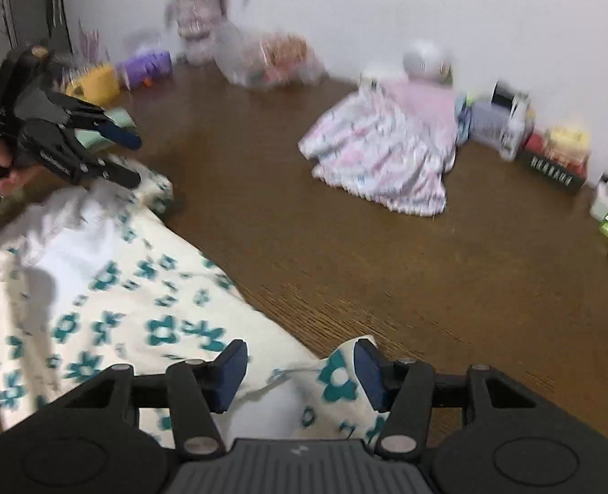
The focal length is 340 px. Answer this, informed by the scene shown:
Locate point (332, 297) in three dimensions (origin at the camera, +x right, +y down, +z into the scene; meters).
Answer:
(0.023, 0.041, 0.273)

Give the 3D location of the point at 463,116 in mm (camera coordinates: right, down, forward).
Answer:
(257, -216, 476)

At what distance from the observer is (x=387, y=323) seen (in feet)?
0.83

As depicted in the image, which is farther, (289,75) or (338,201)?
(289,75)

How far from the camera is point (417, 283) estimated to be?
28.2cm

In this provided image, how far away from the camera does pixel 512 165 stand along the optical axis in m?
0.44

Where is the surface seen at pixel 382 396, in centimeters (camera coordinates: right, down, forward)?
(2.3, 4.2, 8.8)

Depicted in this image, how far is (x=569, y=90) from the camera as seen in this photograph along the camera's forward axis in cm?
36.8

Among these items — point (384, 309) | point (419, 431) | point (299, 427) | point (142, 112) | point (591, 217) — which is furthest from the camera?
point (142, 112)

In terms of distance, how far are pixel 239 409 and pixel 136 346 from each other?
9.3 cm

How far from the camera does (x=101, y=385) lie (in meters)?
0.07

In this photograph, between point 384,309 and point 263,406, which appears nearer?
point 263,406

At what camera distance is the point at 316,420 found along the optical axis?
184 millimetres

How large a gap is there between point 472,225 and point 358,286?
0.16 meters

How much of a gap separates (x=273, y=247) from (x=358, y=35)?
0.54m

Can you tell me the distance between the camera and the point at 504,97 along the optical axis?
427 millimetres

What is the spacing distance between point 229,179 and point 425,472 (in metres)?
0.39

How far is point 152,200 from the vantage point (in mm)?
339

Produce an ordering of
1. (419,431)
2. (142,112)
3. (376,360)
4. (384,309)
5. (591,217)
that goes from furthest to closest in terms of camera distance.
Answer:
(142,112) > (591,217) > (384,309) > (376,360) > (419,431)

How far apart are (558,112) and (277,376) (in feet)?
1.85

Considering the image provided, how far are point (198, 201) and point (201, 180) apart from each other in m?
0.04

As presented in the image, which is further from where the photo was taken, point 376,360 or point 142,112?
point 142,112

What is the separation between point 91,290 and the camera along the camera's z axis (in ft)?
0.85
